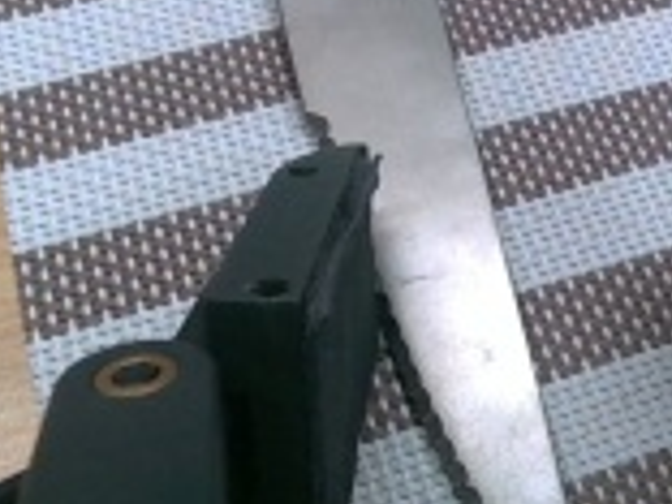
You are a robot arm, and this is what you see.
Question: Depth-wise, the surface at column 140, row 217 or the surface at column 217, row 389: which comes first?
Answer: surface at column 217, row 389

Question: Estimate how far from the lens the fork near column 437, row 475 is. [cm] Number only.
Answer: not in view

Question: Point to a knife, then give the depth in cm.
Answer: column 411, row 157, 11.7 cm

